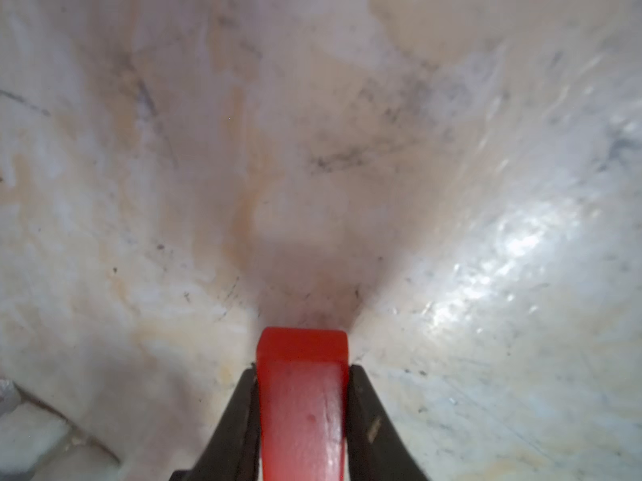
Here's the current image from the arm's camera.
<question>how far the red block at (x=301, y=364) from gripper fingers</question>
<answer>18 millimetres</answer>
